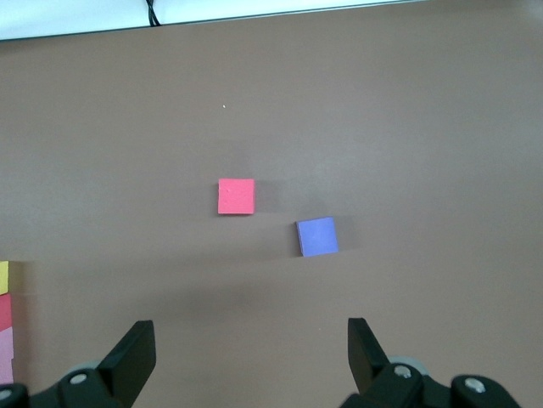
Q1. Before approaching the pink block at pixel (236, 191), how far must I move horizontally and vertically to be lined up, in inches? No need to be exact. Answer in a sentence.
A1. Shift it 2in to the left and 1in up.

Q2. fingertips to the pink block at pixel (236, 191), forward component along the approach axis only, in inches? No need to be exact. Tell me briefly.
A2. 16in forward.

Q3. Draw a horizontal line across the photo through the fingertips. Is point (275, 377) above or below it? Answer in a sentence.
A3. Point (275, 377) appears below the fingertips in the photo.

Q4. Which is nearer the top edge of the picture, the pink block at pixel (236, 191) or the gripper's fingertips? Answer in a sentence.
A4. The pink block at pixel (236, 191) is closer to the top edge than the gripper's fingertips.

